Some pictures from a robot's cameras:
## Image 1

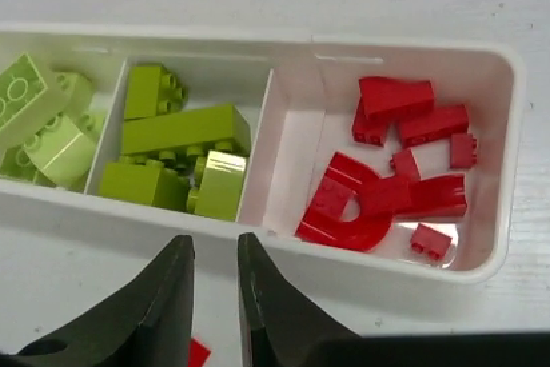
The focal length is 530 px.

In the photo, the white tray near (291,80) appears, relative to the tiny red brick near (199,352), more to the right.
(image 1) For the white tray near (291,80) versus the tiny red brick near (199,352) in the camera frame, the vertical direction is up.
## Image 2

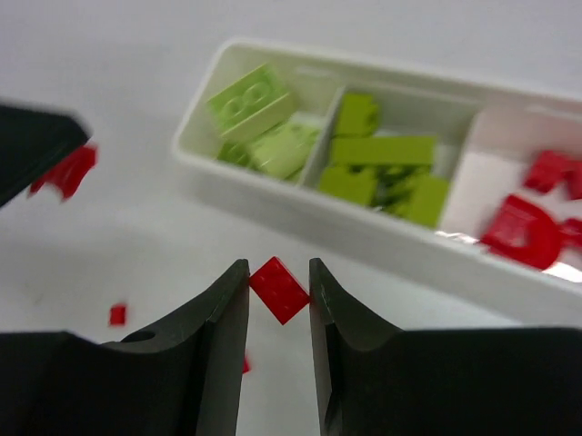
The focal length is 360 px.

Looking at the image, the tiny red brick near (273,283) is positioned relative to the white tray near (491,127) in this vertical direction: down.
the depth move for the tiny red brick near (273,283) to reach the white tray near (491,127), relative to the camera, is farther
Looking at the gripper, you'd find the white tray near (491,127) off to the right in this shot.
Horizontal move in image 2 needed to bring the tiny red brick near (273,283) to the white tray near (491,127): right.
